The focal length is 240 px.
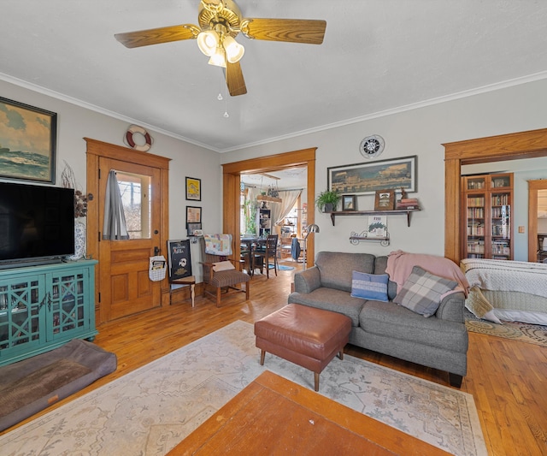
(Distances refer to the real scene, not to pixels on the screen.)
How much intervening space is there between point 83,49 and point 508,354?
477 cm

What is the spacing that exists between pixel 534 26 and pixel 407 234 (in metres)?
2.01

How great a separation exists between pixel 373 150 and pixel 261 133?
1.75 meters

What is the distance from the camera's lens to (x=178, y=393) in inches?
73.1

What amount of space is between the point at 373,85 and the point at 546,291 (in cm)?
322

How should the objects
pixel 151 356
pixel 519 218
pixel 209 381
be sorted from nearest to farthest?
pixel 209 381, pixel 151 356, pixel 519 218

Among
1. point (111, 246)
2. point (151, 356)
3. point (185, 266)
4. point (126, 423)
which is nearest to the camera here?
point (126, 423)

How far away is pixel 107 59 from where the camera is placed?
2.13m

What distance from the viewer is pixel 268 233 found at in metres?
9.17

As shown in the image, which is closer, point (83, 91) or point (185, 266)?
point (83, 91)

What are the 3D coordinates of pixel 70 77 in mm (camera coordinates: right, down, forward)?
(-2022, -1498, 2400)

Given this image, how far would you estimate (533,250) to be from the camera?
17.0ft

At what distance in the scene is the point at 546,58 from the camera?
6.90 ft

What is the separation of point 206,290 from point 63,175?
269 cm

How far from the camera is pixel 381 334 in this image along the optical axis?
7.31 ft

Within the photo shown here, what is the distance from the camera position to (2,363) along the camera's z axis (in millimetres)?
2137

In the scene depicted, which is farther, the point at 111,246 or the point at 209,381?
the point at 111,246

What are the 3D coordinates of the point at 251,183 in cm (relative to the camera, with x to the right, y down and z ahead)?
(-79, -161, 872)

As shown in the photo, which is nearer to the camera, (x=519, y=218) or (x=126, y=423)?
(x=126, y=423)

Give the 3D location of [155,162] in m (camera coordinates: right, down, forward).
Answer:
(-1.82, -1.00, 3.71)

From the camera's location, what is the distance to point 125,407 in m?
1.72

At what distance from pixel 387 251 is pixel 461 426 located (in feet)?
6.15

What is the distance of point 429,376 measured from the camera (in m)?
2.07
